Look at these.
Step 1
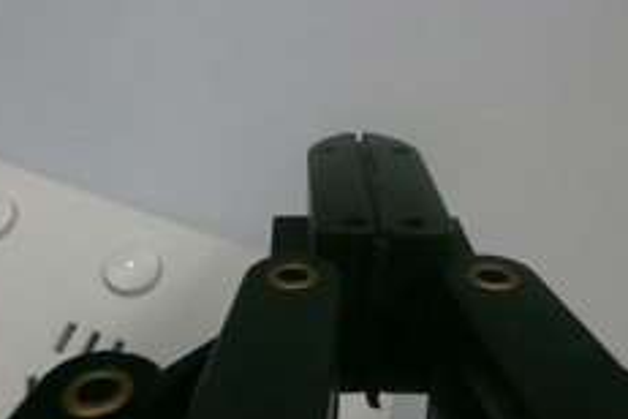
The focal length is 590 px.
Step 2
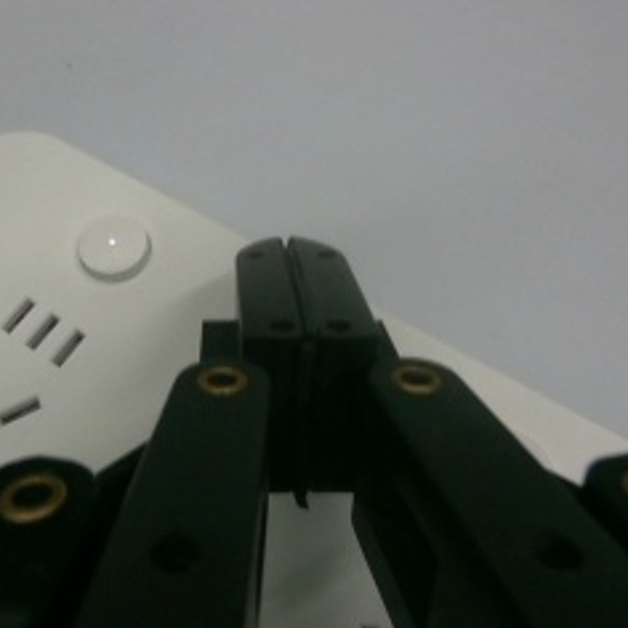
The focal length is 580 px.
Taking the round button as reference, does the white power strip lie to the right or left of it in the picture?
left
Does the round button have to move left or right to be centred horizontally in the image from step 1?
right
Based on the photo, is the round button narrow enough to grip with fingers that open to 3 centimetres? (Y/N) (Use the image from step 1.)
Y
